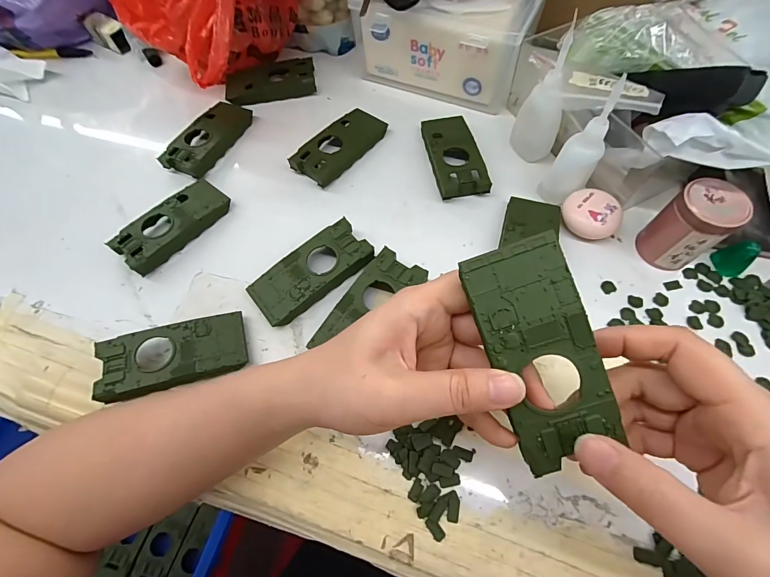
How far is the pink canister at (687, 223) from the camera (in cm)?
29.2
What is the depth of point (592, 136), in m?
0.28
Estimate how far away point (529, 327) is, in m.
0.16
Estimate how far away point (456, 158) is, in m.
0.36
